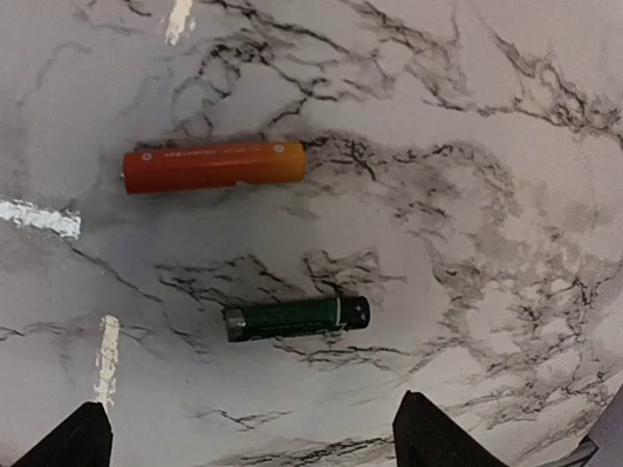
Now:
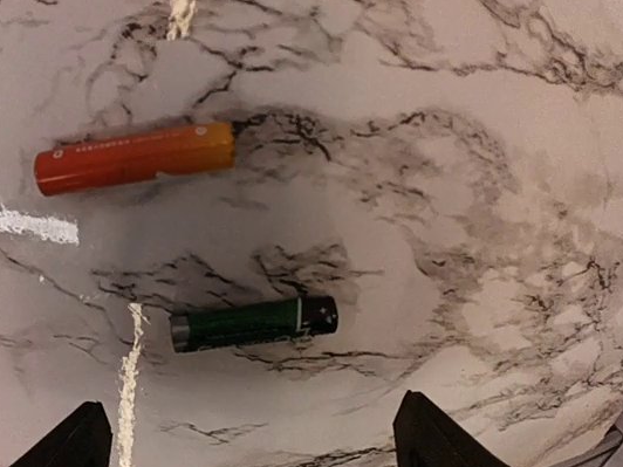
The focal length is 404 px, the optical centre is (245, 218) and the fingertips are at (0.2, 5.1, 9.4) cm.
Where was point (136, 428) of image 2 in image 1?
[170, 415]
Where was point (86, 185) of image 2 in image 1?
[170, 188]
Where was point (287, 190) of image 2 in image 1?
[337, 203]
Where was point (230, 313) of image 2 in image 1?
[279, 308]
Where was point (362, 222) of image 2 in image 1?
[394, 235]
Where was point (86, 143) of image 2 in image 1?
[170, 149]
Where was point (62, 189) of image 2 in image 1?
[148, 189]
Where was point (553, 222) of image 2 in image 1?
[546, 244]
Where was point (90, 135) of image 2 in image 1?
[172, 141]
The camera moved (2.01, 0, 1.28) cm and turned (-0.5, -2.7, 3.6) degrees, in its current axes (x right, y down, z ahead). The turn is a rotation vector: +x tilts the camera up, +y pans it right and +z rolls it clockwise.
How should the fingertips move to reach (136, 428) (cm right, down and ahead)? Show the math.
Match in image 1: (170, 415)
Lens distortion: too large to triangulate
Depth ≈ 11.6 cm
Right of the camera ≈ -3.5 cm
Down from the camera ≈ 6.8 cm
From the fingertips = (right, down, depth) − fingertips = (-3.5, 6.8, 11.6) − (0.2, 5.1, 9.4) = (-3.7, 1.7, 2.2) cm
Would the fingertips close on that exact spot? no
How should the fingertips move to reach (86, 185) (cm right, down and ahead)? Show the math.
Match in image 1: (170, 188)
Lens distortion: too large to triangulate
Depth ≈ 8.0 cm
Right of the camera = (x − centre x) × depth / focal length = (86 − 245) × 8.0 / 404 = -3.1 cm
Down from the camera = (y − centre y) × depth / focal length = (185 − 218) × 8.0 / 404 = -0.7 cm
From the fingertips = (right, down, depth) − fingertips = (-3.1, -0.7, 8.0) − (0.2, 5.1, 9.4) = (-3.3, -5.8, -1.4) cm
Would the fingertips close on that exact spot? no
